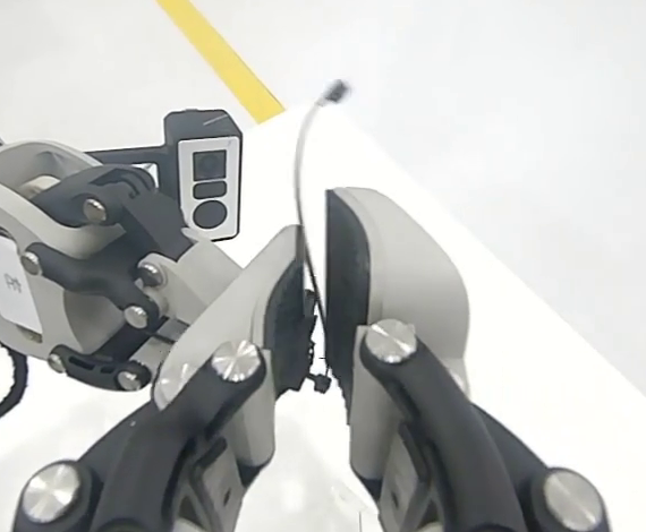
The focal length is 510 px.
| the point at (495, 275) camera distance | 48.1 centimeters |
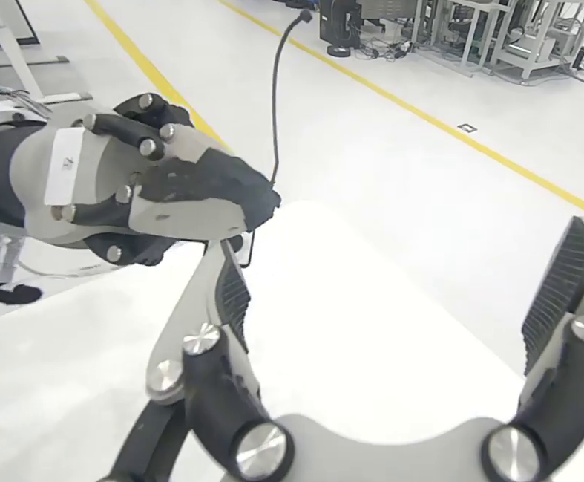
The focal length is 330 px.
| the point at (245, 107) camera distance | 252.3 centimeters |
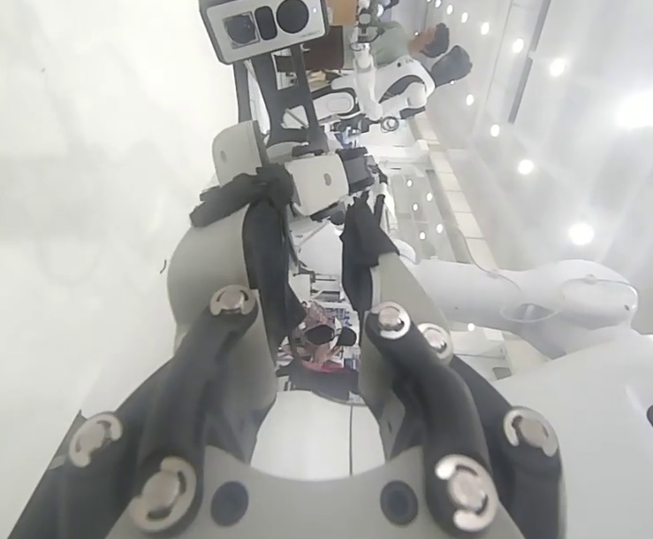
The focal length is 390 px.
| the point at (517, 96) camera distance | 534.3 centimeters |
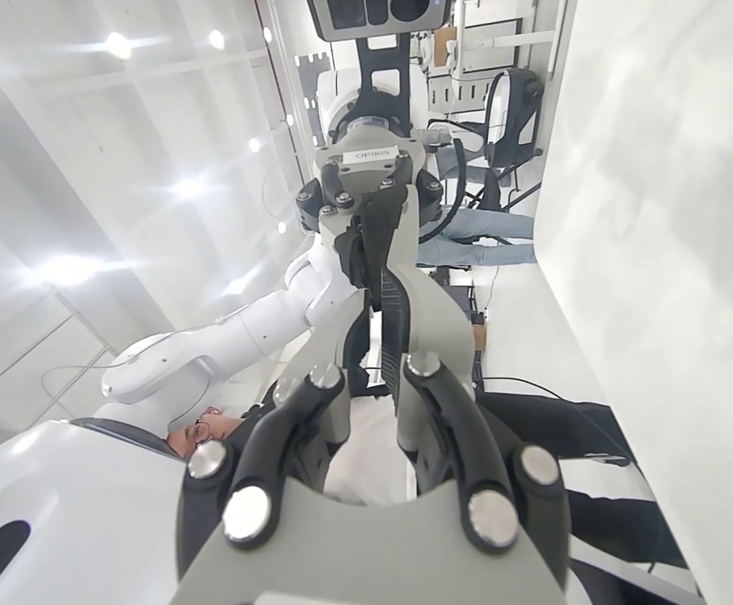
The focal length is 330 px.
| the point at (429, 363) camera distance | 8.6 centimeters |
